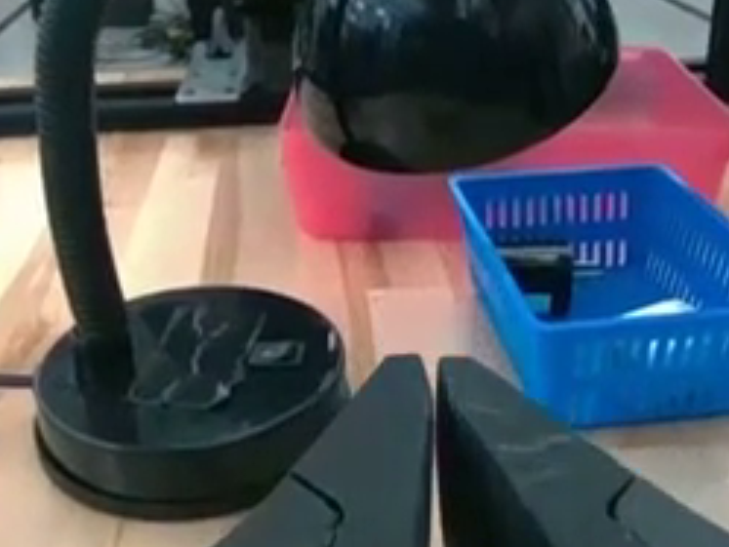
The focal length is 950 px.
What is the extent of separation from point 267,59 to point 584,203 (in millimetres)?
335

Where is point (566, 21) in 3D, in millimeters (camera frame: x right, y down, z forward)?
(69, -86, 320)

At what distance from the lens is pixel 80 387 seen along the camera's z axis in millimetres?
403

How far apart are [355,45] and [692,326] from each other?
188mm

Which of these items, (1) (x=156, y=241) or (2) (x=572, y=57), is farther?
(1) (x=156, y=241)

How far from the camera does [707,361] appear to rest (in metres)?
0.413

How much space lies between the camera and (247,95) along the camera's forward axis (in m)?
0.751

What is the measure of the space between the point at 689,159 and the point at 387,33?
0.324 metres

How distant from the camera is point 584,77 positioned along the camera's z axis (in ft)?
1.055

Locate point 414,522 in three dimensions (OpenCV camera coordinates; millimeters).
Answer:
(3, 17, 68)

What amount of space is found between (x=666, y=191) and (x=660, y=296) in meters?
0.059

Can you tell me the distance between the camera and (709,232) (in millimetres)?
489

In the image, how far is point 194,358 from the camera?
1.389ft

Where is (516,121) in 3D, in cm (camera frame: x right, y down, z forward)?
(5.1, -5.2, 32.1)

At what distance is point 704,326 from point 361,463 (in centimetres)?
35.4

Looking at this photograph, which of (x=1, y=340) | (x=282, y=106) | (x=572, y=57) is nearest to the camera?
(x=572, y=57)

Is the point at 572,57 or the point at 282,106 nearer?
the point at 572,57

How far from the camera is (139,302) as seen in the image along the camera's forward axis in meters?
0.469

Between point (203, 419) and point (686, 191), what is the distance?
288 millimetres

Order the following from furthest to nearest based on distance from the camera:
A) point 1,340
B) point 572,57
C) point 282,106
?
point 282,106
point 1,340
point 572,57

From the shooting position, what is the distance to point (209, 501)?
37.7cm

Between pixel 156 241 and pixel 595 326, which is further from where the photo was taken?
pixel 156 241

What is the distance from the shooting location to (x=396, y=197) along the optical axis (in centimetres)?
57.7
